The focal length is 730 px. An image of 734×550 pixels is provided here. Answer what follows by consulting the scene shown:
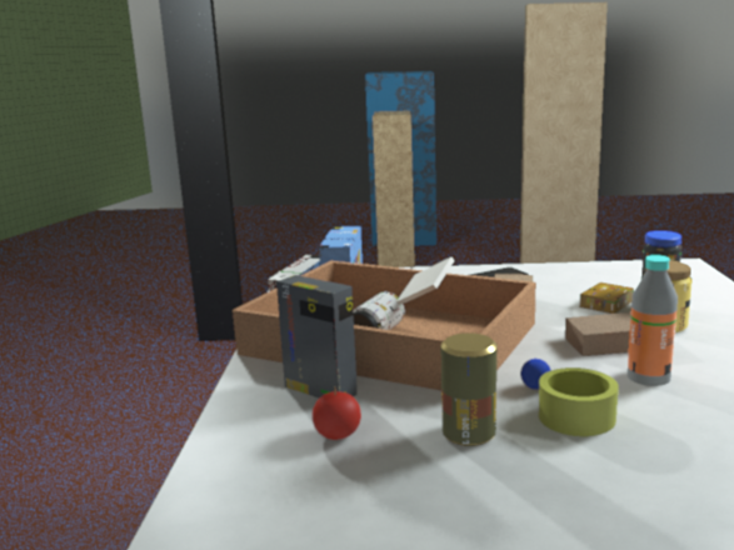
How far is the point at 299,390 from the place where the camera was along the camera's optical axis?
103.1 cm

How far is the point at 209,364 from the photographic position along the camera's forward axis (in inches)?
112.73

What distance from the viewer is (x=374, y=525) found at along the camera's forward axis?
0.73m

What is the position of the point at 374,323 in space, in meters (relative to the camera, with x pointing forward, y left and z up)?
(1.150, -0.012, -0.076)

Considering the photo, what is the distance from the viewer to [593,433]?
0.87 m

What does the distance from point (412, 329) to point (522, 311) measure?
0.19m

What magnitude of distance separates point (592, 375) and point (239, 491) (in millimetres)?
460

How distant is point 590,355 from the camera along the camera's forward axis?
43.31 inches

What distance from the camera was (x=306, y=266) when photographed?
150.3cm

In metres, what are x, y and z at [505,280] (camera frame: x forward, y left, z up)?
(1.237, -0.237, -0.010)

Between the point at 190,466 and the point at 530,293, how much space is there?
2.007 feet

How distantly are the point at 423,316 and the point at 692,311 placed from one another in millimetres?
476

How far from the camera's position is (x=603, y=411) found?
86.7 cm

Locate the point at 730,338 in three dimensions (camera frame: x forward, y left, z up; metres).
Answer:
(1.141, -0.583, -0.102)

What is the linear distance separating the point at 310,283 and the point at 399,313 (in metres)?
0.27

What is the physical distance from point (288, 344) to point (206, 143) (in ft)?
6.55

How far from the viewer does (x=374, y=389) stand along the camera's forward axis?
1.03m

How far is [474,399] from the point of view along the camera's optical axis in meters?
0.84
